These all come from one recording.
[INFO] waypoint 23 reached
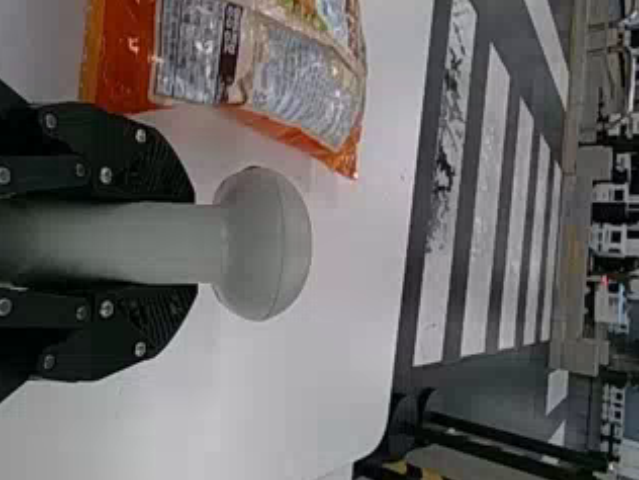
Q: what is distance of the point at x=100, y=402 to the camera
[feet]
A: 0.8
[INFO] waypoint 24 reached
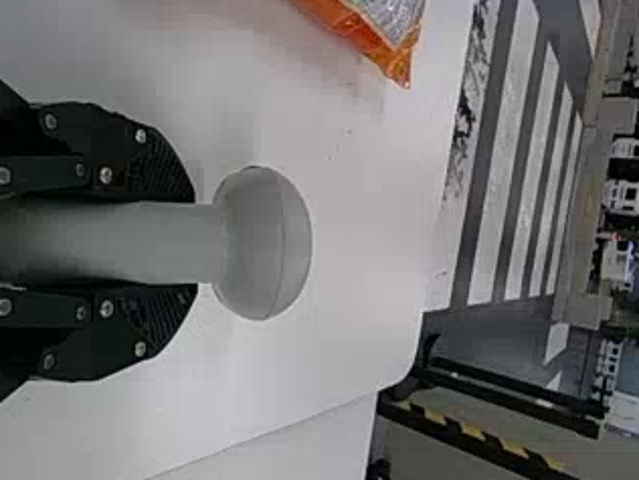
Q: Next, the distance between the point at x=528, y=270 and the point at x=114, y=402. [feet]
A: 15.2
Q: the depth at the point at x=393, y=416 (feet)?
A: 4.7
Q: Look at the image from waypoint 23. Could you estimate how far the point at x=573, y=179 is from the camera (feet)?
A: 19.9
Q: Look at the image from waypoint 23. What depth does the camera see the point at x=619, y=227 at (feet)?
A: 25.2
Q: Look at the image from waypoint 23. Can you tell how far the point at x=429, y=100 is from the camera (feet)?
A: 7.7
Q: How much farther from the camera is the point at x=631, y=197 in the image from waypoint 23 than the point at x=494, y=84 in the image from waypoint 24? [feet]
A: 18.2
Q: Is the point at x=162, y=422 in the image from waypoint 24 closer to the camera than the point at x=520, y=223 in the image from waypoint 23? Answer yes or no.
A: Yes.
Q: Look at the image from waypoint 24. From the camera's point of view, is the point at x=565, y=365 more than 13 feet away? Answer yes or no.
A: Yes.
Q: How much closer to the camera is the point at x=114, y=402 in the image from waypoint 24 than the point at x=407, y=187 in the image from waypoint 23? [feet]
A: 1.0
